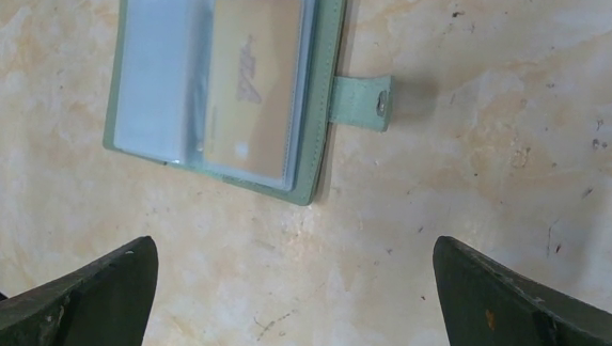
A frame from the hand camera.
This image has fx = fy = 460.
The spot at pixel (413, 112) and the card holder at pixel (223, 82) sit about 0.100 m from each other.
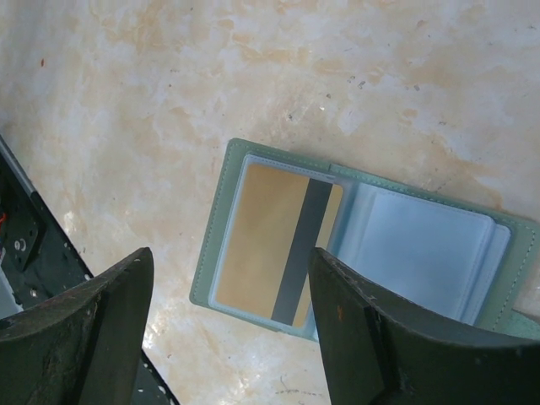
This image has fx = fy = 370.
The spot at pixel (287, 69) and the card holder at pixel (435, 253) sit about 0.134 m from each other.
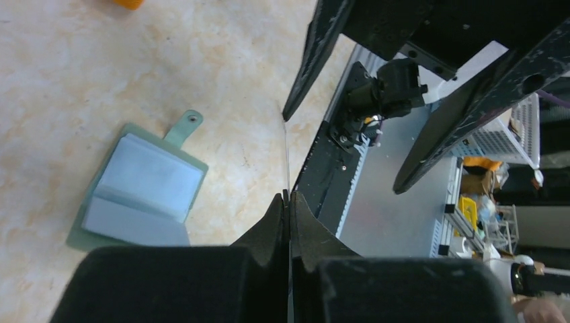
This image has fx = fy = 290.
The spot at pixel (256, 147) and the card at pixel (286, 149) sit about 0.057 m from each other.
